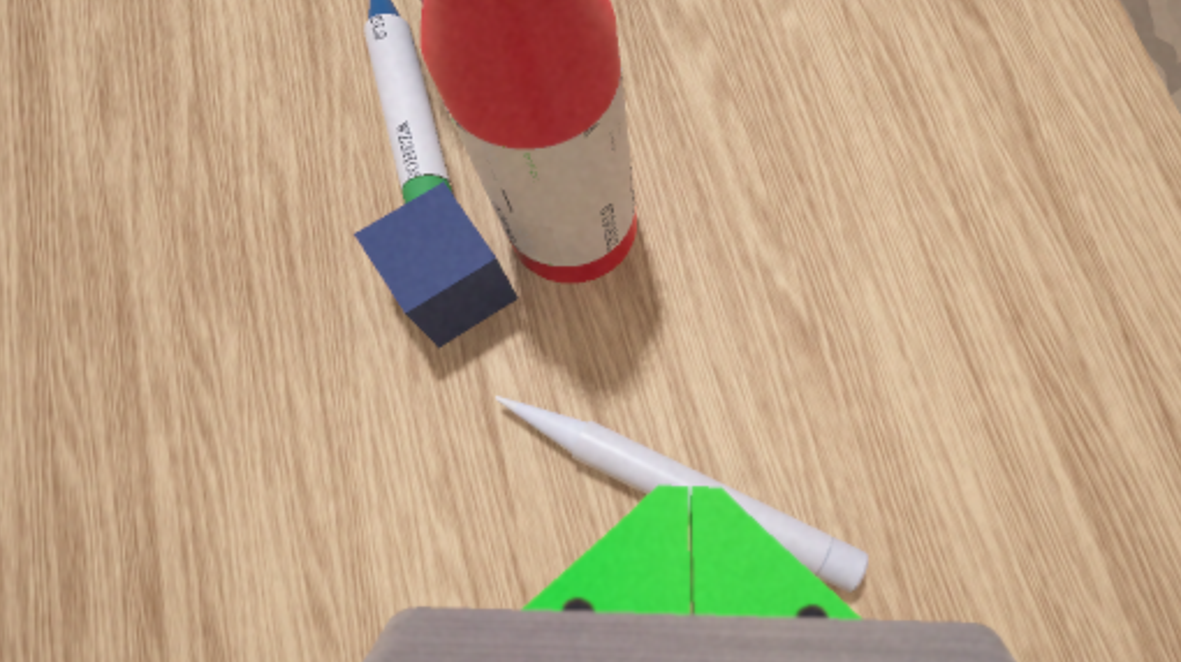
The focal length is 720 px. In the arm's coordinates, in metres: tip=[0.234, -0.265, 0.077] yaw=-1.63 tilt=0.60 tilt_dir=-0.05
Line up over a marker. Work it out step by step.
Marker: at (658, 471)
Going straight down, the gripper lands at: (684, 531)
Error right in the image ≈ -0.010 m
Error up in the image ≈ 0.018 m
Image right, in the arm's axes = (cos(yaw), sin(yaw)) = (cos(-1.63), sin(-1.63)) = (-0.059, -0.998)
Image up, in the arm's axes = (-sin(yaw), cos(yaw)) = (0.998, -0.059)
Move = error right · image right + error up · image up = -0.010 · (-0.059, -0.998) + 0.018 · (0.998, -0.059) = (0.019, 0.009) m
New position = tip + move = (0.234, -0.265) + (0.019, 0.009) = (0.253, -0.256) m
Distance to move = √(0.019² + 0.009²) = 0.021 m
Lined up already (within 0.02 m)? 0.021 ≥ 0.02, so no
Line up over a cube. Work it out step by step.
Cube: at (436, 265)
Going straight down, the gripper lands at: (684, 531)
Error right in the image ≈ -0.084 m
Error up in the image ≈ 0.081 m
Image right, in the arm's axes = (cos(yaw), sin(yaw)) = (cos(-1.63), sin(-1.63)) = (-0.059, -0.998)
Image up, in the arm's axes = (-sin(yaw), cos(yaw)) = (0.998, -0.059)
Move = error right · image right + error up · image up = -0.084 · (-0.059, -0.998) + 0.081 · (0.998, -0.059) = (0.086, 0.079) m
New position = tip + move = (0.234, -0.265) + (0.086, 0.079) = (0.320, -0.186) m
Distance to move = √(0.086² + 0.079²) = 0.117 m
Lined up already (within 0.02 m)? 0.117 ≥ 0.02, so no
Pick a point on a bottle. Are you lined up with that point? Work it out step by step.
Bottle: at (519, 40)
Going straight down, the gripper lands at: (684, 531)
Error right in the image ≈ -0.041 m
Error up in the image ≈ 0.099 m
Image right, in the arm's axes = (cos(yaw), sin(yaw)) = (cos(-1.63), sin(-1.63)) = (-0.059, -0.998)
Image up, in the arm's axes = (-sin(yaw), cos(yaw)) = (0.998, -0.059)
Move = error right · image right + error up · image up = -0.041 · (-0.059, -0.998) + 0.099 · (0.998, -0.059) = (0.101, 0.035) m
New position = tip + move = (0.234, -0.265) + (0.101, 0.035) = (0.335, -0.230) m
Distance to move = √(0.101² + 0.035²) = 0.107 m
Lined up (within 0.02 m)? 0.107 ≥ 0.02, so no
